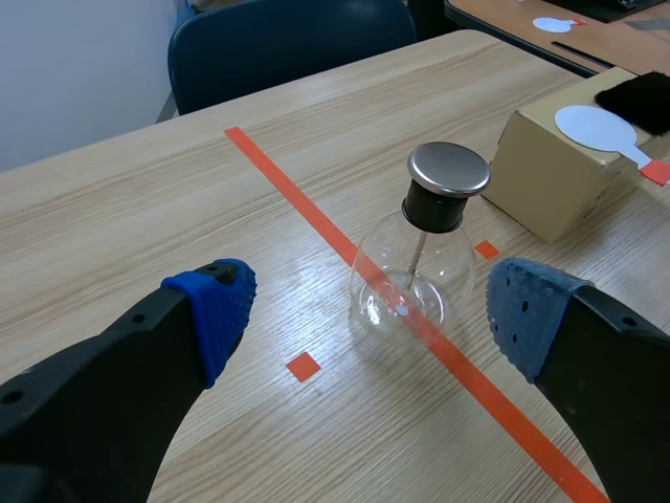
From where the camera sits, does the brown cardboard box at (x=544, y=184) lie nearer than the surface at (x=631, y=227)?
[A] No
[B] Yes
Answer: [B] Yes
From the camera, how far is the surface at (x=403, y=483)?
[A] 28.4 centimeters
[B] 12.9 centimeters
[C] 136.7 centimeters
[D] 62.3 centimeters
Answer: [A] 28.4 centimeters
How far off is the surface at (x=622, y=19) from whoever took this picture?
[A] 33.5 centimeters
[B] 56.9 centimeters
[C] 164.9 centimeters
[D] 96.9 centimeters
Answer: [D] 96.9 centimeters
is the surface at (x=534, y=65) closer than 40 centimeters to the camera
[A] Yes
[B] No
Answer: [B] No
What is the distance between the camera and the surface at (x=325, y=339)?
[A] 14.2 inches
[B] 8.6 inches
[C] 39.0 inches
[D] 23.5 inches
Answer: [A] 14.2 inches
